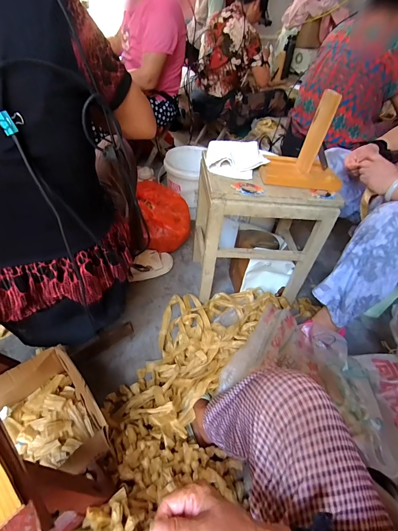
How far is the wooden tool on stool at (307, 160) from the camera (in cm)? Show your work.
Opposite edges: (328, 89), (328, 193)
Actual size parallel to the image plane ~ 26.8 cm
Size in pixels = 193 - 89 = 104 px
Focal length ~ 290 px
Distance = focal length * actual size / size in pixels = 290 * 26.8 / 104 = 74.7 cm
